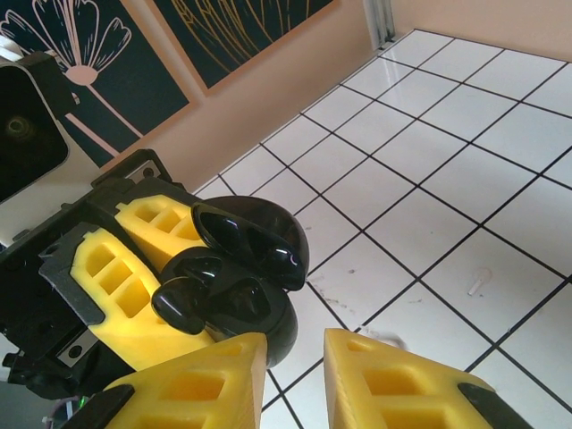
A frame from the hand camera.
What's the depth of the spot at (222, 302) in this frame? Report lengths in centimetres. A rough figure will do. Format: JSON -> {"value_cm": 11}
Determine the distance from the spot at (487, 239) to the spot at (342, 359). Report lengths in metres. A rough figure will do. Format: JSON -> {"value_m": 0.40}
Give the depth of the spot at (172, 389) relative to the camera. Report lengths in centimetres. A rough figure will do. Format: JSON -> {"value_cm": 7}
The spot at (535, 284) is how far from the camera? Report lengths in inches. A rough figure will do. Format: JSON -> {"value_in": 14}
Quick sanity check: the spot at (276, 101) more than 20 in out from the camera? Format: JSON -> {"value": true}
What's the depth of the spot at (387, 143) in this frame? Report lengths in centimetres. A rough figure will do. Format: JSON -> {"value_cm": 55}
